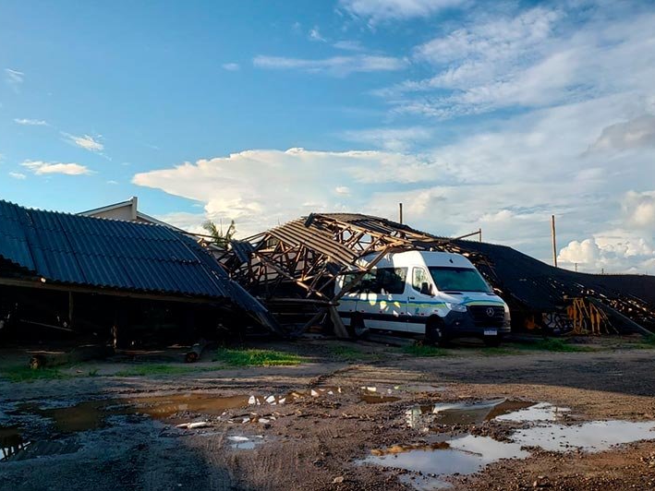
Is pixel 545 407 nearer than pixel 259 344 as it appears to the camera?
Yes

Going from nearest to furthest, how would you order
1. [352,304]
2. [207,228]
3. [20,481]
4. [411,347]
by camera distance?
[20,481], [411,347], [352,304], [207,228]

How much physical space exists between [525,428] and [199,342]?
30.3 ft

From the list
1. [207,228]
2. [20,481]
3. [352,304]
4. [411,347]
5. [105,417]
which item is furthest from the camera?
[207,228]

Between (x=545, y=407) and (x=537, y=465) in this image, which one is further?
(x=545, y=407)

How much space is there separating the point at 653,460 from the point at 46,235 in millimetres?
12882

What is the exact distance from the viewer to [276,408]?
767cm

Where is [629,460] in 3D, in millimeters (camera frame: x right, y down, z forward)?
(2632, 1873, 5344)

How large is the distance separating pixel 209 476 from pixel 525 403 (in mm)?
4783

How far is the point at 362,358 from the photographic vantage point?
13.1 m

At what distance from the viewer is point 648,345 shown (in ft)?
55.4

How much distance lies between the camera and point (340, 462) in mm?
5257

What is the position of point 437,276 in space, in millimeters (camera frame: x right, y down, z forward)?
(2897, 818, 16046)

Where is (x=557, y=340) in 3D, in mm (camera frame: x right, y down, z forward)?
(6604, 2722, 17561)

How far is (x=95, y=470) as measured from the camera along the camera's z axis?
4994mm

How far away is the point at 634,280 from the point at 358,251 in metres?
16.0

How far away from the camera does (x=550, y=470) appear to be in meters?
5.05

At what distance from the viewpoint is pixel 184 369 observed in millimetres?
11215

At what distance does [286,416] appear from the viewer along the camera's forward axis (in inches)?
281

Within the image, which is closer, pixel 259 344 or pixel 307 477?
pixel 307 477

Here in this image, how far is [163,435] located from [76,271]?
7.94 meters

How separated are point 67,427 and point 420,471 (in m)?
3.91

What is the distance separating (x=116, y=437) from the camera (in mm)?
6079
